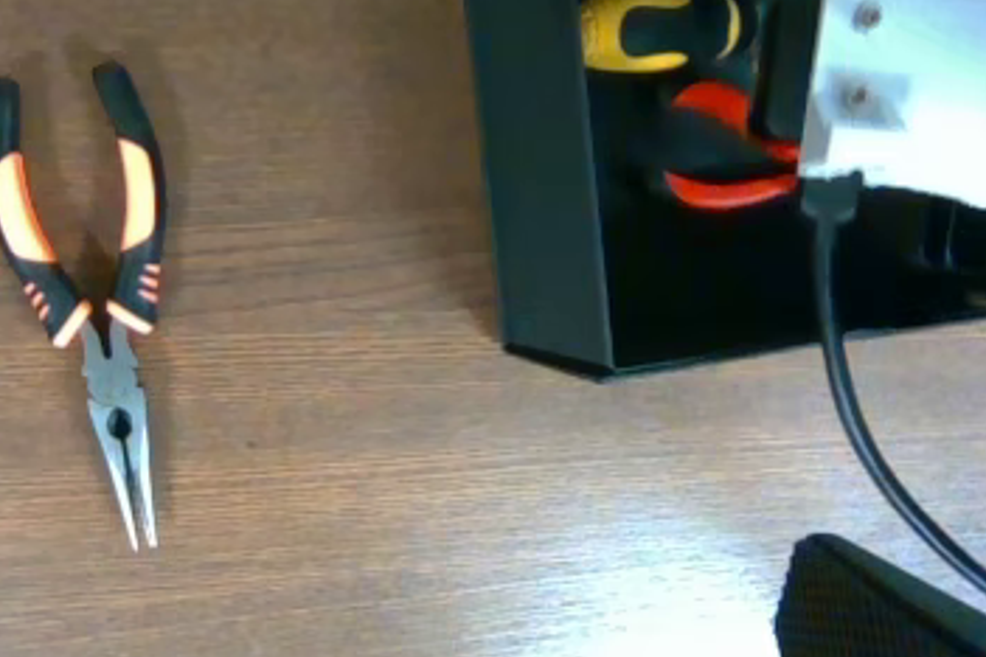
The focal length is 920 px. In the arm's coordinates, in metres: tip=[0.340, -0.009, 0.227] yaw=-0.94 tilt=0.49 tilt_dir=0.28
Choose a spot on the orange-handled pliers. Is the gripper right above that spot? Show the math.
Orange-handled pliers: at (66, 310)
Spot straight below the gripper: (235, 363)
Gap right in the image ≈ -0.056 m
Gap up in the image ≈ 0.020 m
Image right, in the arm's axes = (cos(yaw), sin(yaw)) = (cos(-0.94), sin(-0.94)) = (0.590, -0.808)
Image up, in the arm's axes = (-sin(yaw), cos(yaw)) = (0.808, 0.590)
Move = gap right * image right + gap up * image up = -0.056 * (0.590, -0.808) + 0.020 * (0.808, 0.590) = (-0.017, 0.057) m
Goal = tip + move = (0.340, -0.009) + (-0.017, 0.057) = (0.323, 0.048) m
Distance to move = sqrt((-0.017)^2 + 0.057^2) = 0.059 m
Lined up (within 0.02 m)? 0.059 >= 0.02, so no
